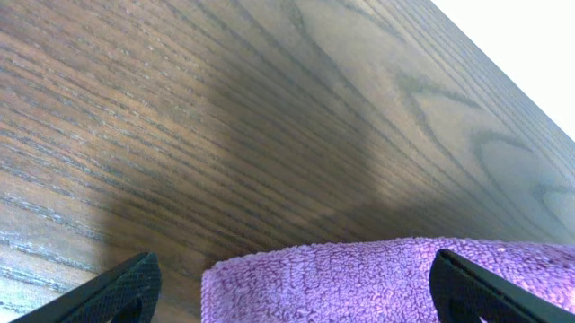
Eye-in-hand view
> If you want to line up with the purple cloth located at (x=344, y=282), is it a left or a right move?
Should be right.
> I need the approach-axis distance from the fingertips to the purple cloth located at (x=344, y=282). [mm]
Roughly 32 mm.
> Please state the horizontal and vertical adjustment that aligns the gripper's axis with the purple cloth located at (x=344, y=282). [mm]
It's 28 mm to the right and 43 mm down.
